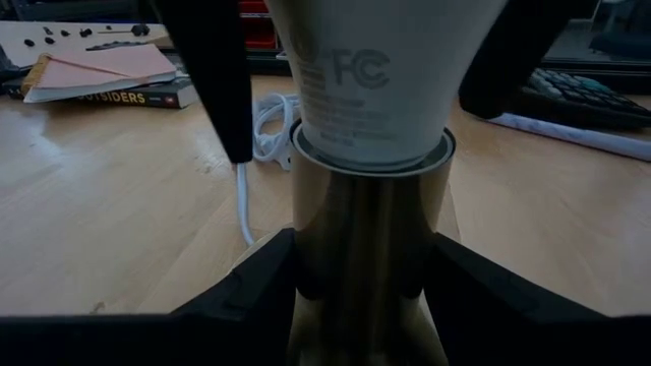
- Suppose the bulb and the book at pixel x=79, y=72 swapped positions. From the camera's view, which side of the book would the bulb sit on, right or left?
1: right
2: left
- 2: left
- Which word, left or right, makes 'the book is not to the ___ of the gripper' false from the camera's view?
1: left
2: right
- 1: left
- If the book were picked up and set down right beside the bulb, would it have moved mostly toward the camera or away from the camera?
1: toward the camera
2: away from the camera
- 1: toward the camera
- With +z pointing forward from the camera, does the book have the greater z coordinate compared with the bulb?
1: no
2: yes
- 2: yes
